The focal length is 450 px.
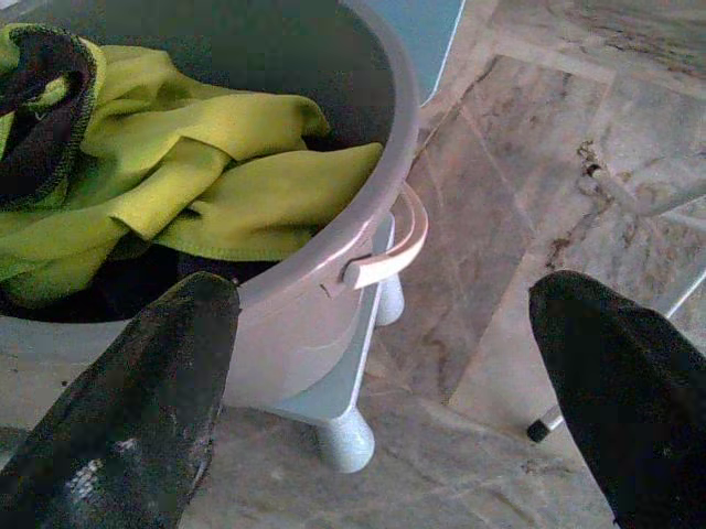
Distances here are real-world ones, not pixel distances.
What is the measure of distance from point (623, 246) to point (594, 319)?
0.94 metres

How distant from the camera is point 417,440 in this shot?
0.72 m

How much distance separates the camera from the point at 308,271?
0.20 metres

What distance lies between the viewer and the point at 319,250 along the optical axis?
0.688 feet

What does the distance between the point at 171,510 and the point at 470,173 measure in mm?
990

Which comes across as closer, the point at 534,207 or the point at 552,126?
the point at 534,207

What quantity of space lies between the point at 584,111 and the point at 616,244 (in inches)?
14.94

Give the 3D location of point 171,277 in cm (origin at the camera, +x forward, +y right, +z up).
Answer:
(24.1, -10.2, -0.9)

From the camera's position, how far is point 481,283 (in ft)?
2.80

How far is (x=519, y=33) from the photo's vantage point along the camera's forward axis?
4.054 feet

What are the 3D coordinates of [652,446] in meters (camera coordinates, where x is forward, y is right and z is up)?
(0.065, 0.043, -0.028)

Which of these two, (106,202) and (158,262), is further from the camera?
(158,262)

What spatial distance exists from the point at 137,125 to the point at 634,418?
0.853 feet

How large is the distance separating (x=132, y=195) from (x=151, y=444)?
18.3cm

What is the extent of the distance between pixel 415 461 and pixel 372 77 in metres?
0.60

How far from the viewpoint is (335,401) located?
1.611 feet

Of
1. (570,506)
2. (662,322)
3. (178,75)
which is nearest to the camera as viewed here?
(662,322)

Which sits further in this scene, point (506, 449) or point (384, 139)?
point (506, 449)

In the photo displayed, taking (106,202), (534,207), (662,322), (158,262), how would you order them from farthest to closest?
(534,207) → (158,262) → (106,202) → (662,322)

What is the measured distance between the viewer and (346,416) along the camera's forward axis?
498 millimetres

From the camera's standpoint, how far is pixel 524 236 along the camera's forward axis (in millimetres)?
902

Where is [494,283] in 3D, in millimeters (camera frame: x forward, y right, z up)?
(853, 264, -46)

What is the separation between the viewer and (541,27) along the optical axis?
125.0 cm
